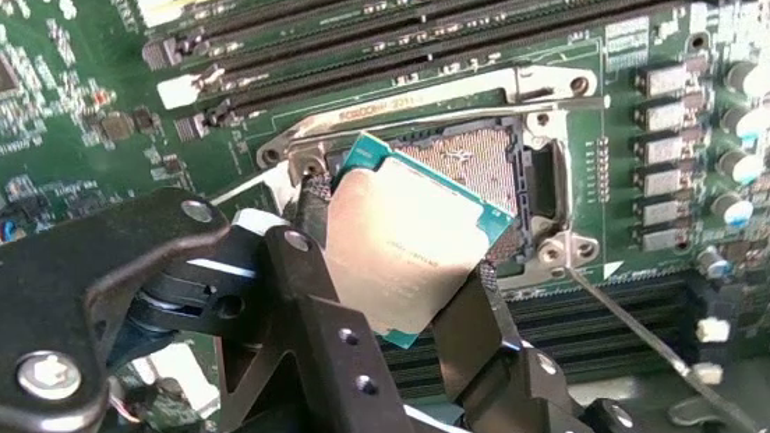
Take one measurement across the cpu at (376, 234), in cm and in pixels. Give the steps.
True span ≈ 4.3 cm
Edge pixels: (328, 207), (462, 284)
Span in pixels = sqrt((462 - 328)^2 + (284 - 207)^2) = 155 px
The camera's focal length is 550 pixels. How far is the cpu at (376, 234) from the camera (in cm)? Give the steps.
Distance from the camera = focal length * true span / span in pixels = 550 * 4.3 / 155 = 15.3 cm
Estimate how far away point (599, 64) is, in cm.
15.5
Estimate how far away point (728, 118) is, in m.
0.158
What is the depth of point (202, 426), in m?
0.247
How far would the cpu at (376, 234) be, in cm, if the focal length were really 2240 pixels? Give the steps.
Distance from the camera = focal length * true span / span in pixels = 2240 * 4.3 / 155 = 62.1 cm
